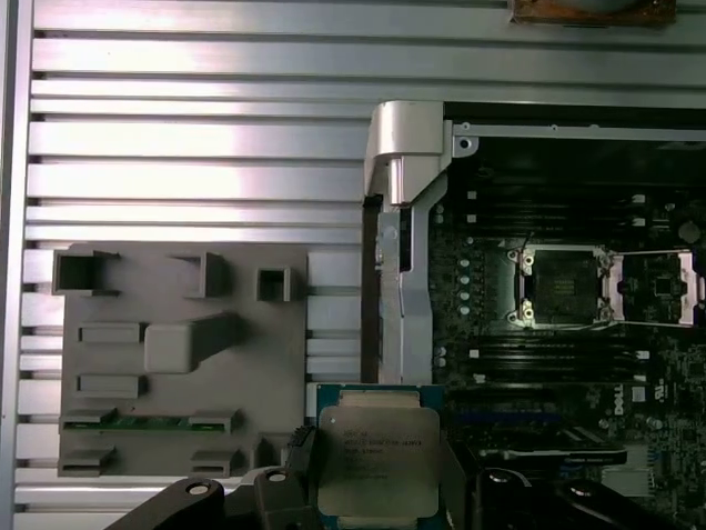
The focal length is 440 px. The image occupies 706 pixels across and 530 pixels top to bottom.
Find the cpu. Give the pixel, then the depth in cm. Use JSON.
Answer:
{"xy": [376, 459], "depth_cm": 15.1}

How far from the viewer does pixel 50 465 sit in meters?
0.39

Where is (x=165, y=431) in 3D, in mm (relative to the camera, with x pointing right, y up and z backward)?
(-168, -149, -389)

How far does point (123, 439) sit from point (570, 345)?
407 millimetres

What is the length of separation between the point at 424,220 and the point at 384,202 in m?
0.11

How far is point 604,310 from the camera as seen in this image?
386mm

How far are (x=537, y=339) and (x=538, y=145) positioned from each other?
0.19 meters

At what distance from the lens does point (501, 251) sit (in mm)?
391

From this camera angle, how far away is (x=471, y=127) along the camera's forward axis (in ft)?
0.80

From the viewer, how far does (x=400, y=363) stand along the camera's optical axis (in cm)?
24.2

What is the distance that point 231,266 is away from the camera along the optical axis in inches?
15.77

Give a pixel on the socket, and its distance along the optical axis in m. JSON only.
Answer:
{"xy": [560, 286], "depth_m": 0.390}

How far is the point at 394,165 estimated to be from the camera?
24.9 cm

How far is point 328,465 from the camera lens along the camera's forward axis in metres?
0.15

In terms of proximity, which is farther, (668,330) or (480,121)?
(668,330)

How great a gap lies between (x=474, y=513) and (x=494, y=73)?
41.2cm

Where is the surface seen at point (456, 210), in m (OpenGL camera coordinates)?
(0.091, 0.048, -0.388)

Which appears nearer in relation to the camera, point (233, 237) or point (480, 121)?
point (480, 121)
